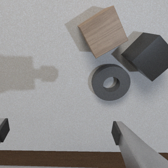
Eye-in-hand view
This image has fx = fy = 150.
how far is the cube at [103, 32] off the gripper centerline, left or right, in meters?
My estimate is 0.06 m right.

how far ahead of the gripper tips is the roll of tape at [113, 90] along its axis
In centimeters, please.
15 cm.

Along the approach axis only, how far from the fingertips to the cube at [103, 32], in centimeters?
About 11 cm along the axis.

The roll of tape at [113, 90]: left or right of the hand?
The roll of tape at [113, 90]? right.

